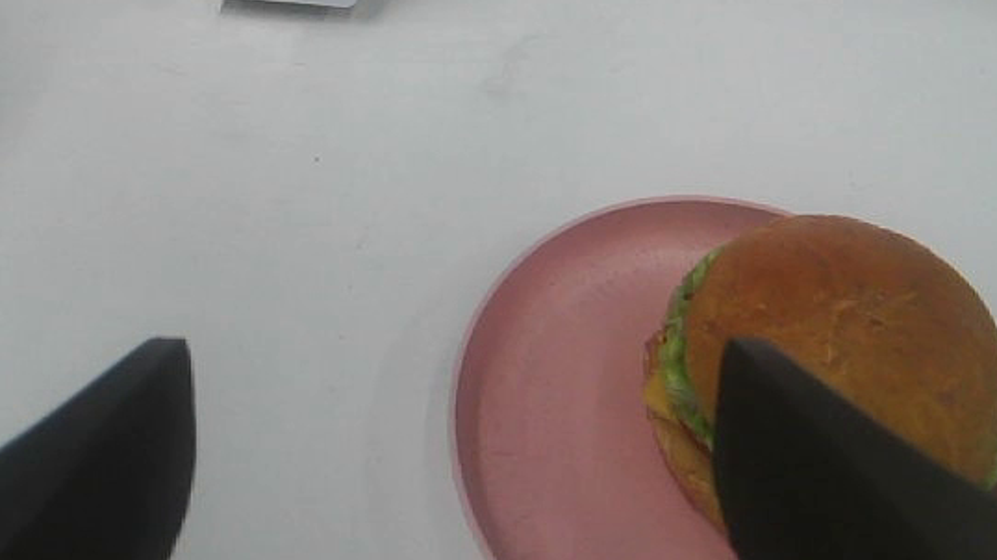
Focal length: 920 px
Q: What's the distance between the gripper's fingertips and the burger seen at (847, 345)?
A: From the fingertips, the distance to the burger seen at (847, 345) comes to 20.5 cm.
